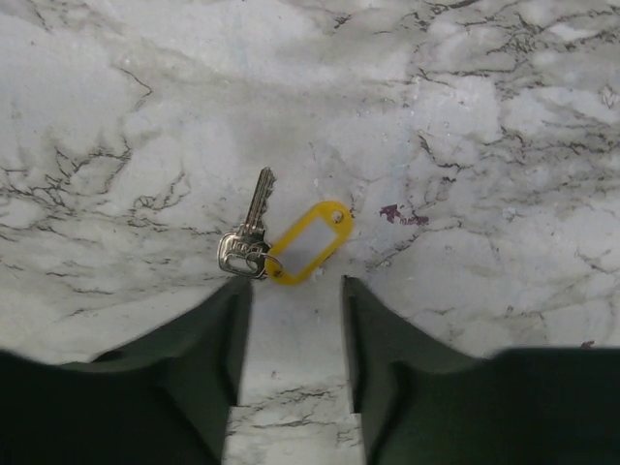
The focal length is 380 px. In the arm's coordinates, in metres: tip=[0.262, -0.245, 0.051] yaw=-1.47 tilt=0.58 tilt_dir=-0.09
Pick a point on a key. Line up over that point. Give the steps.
Key: at (242, 251)
Spot straight below the gripper: (289, 253)
Error right in the picture: about -0.023 m
Error up in the picture: about 0.002 m
Picture right, in the arm's axes = (cos(yaw), sin(yaw)) = (cos(-1.47), sin(-1.47)) = (0.101, -0.995)
Picture up, in the arm's axes = (-sin(yaw), cos(yaw)) = (0.995, 0.101)
Move = error right * picture right + error up * picture up = -0.023 * (0.101, -0.995) + 0.002 * (0.995, 0.101) = (0.000, 0.023) m
Goal = tip + move = (0.262, -0.245) + (0.000, 0.023) = (0.262, -0.222) m
Distance to move = sqrt(0.000^2 + 0.023^2) = 0.023 m
Lined up to begin with (within 0.02 m)? 0.023 >= 0.02, so no
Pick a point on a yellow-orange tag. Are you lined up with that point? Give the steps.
Yellow-orange tag: at (325, 227)
Spot straight below the gripper: (289, 253)
Error right in the picture: about 0.017 m
Error up in the picture: about 0.012 m
Picture right, in the arm's axes = (cos(yaw), sin(yaw)) = (cos(-1.47), sin(-1.47)) = (0.101, -0.995)
Picture up, in the arm's axes = (-sin(yaw), cos(yaw)) = (0.995, 0.101)
Move = error right * picture right + error up * picture up = 0.017 * (0.101, -0.995) + 0.012 * (0.995, 0.101) = (0.014, -0.016) m
Goal = tip + move = (0.262, -0.245) + (0.014, -0.016) = (0.276, -0.261) m
Distance to move = sqrt(0.014^2 + (-0.016)^2) = 0.021 m
Lined up (within 0.02 m)? 0.021 >= 0.02, so no
